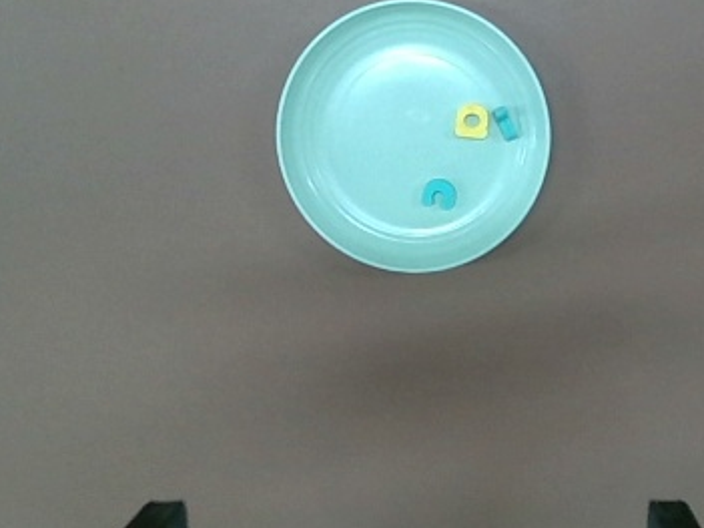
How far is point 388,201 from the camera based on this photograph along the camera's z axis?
58.7cm

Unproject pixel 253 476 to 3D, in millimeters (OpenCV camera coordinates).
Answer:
(-78, 174, 668)

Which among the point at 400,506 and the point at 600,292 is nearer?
the point at 600,292

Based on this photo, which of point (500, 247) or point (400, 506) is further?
point (400, 506)

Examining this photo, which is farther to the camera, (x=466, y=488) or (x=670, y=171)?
(x=466, y=488)

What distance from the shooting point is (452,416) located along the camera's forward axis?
0.633 metres

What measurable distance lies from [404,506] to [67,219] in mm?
353

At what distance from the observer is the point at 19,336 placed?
66.2 cm

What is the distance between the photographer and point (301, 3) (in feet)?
1.858

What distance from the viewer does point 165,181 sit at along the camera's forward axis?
614 mm

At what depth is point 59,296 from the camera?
2.130 ft

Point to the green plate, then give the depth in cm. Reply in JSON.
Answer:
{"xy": [358, 131], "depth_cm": 57.7}

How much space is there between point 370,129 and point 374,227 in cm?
7.4

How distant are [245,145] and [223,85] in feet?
0.153

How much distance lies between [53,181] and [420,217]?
0.919 feet

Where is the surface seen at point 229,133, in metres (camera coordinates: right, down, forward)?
(-0.090, -0.098, 0.598)

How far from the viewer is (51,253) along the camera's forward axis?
641mm

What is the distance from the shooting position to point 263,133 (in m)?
0.595
